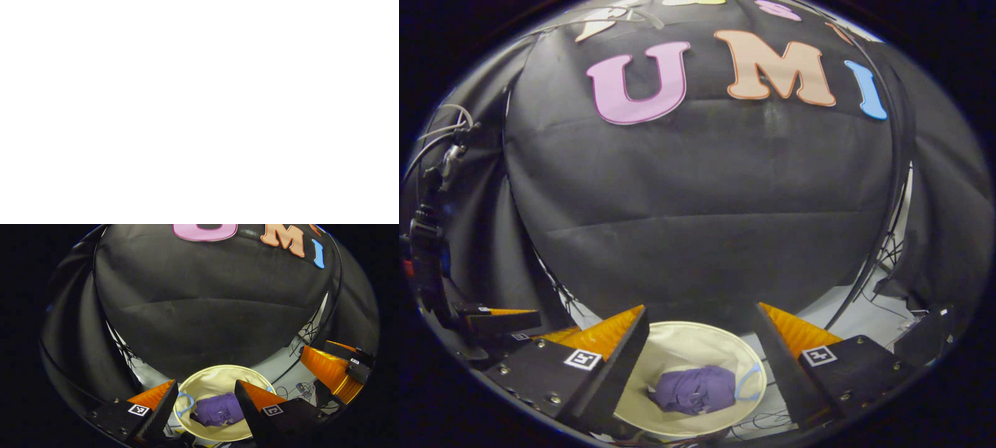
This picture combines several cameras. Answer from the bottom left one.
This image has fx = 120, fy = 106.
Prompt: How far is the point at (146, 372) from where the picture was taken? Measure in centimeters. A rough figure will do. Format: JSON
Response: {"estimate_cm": 90}

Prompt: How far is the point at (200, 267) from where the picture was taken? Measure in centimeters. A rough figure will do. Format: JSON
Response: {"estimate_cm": 37}

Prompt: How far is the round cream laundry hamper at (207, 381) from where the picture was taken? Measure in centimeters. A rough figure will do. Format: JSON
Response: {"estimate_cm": 44}

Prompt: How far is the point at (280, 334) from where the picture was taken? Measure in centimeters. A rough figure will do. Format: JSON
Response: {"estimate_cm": 63}

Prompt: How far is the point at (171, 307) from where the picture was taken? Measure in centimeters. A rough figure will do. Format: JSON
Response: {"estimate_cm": 45}

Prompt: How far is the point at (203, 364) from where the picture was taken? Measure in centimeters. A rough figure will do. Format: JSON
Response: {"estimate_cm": 74}

